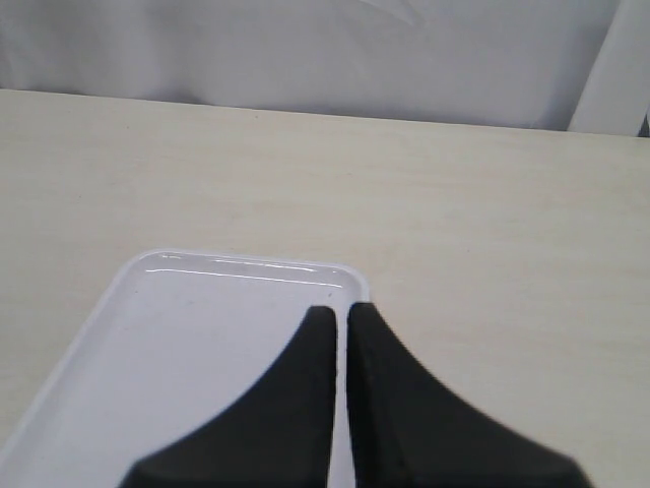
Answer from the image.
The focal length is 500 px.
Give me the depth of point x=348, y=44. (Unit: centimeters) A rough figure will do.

around 67 cm

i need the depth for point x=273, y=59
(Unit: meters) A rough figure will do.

around 0.70 m

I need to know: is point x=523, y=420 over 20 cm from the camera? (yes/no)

yes

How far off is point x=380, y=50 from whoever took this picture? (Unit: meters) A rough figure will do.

around 0.67 m

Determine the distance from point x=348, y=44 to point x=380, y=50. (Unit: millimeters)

around 43 mm

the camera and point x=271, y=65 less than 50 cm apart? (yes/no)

no

